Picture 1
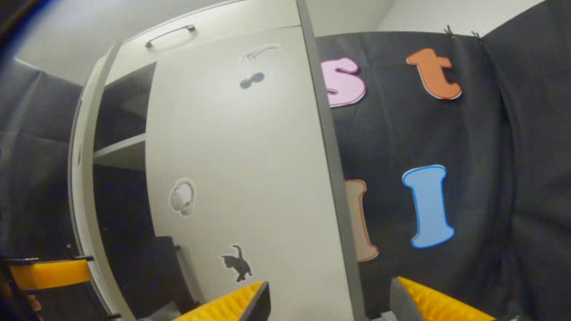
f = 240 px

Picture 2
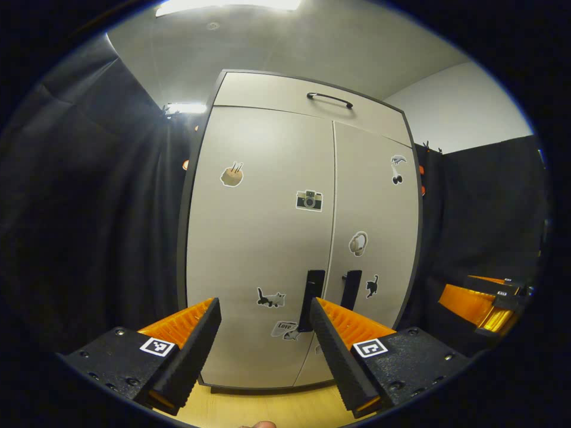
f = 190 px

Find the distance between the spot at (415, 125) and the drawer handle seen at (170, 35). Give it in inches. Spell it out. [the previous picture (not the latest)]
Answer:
Thirty-one inches
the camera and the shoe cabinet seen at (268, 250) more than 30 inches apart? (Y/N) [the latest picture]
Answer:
N
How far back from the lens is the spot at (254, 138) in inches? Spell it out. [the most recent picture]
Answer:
Thirteen inches
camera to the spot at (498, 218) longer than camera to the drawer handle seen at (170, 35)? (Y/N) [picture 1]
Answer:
Y
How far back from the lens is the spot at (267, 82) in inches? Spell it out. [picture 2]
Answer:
Fourteen inches
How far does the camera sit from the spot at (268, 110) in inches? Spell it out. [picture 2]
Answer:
Fourteen inches
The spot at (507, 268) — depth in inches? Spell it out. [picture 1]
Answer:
Twenty inches
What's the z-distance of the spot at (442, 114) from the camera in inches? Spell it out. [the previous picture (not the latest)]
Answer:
Twenty-seven inches
